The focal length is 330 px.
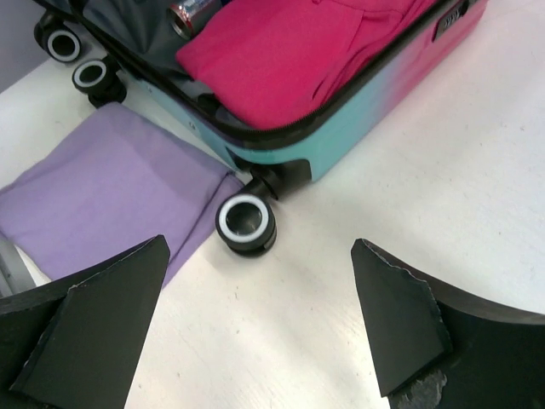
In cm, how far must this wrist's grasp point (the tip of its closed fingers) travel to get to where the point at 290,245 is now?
19.2

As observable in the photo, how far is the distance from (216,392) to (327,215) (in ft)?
0.642

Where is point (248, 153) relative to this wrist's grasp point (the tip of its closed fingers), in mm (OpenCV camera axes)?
(-15, -65, 138)

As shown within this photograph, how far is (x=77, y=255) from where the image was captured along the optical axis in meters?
0.369

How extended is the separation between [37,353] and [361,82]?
0.890ft

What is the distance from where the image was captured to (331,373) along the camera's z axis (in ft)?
0.922

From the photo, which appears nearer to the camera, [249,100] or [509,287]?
[509,287]

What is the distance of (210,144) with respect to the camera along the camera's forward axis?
0.387 m

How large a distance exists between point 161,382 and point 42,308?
27.7 centimetres

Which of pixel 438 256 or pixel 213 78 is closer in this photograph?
pixel 438 256

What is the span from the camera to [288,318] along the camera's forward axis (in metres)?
0.308

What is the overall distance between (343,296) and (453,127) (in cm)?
22.4

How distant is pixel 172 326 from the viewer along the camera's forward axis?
326mm

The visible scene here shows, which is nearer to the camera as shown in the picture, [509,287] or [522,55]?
[509,287]

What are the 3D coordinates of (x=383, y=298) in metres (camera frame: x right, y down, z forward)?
(0.038, 0.030, 0.113)

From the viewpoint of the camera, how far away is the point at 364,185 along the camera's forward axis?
35.3 cm

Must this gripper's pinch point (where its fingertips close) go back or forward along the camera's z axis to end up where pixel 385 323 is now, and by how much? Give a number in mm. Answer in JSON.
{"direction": "back", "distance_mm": 37}

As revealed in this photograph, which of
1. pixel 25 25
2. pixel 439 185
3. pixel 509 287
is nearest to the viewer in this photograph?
pixel 509 287

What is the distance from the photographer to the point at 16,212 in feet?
1.327

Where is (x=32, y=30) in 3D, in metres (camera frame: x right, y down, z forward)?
(-0.423, -0.316, 0.582)

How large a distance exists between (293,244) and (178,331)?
0.462ft

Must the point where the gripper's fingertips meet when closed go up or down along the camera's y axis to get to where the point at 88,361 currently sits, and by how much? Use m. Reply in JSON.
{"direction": "down", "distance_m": 0.024}

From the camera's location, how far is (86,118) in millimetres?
458

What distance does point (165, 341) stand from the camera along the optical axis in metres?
0.321

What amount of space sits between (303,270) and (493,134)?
249 millimetres

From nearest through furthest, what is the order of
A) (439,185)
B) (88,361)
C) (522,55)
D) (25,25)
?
1. (88,361)
2. (439,185)
3. (522,55)
4. (25,25)

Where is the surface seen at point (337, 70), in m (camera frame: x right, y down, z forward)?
(0.067, -0.144, 0.343)
